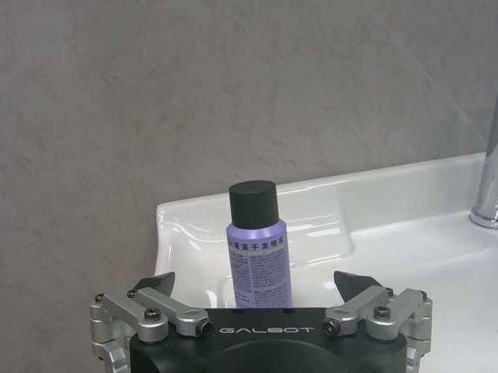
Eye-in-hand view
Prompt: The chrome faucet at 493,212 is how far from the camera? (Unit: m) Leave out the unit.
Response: 0.381

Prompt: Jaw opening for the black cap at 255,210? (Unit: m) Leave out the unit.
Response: 0.030

